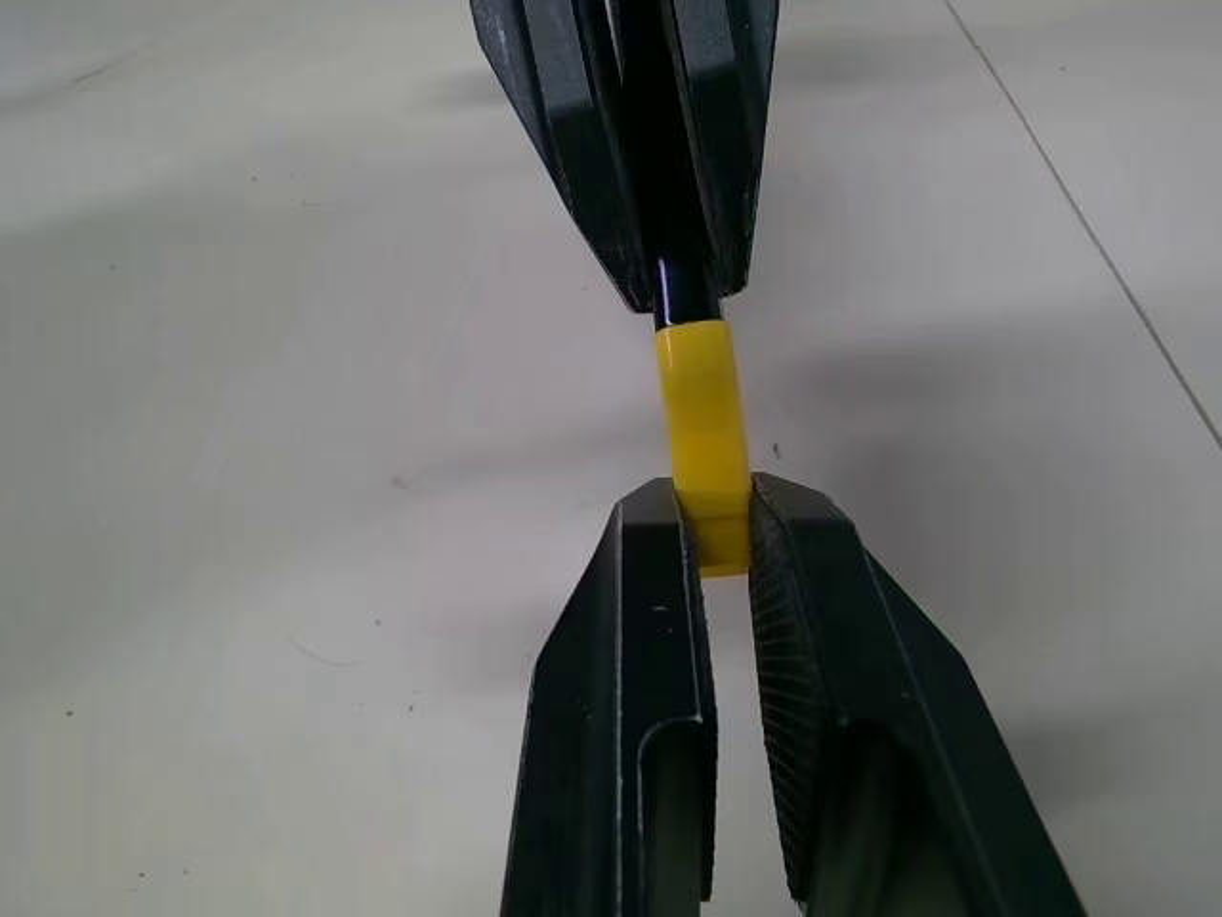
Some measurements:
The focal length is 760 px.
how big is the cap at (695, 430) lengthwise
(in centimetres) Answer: 3.1 cm.
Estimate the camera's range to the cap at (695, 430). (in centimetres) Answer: 9.2 cm.
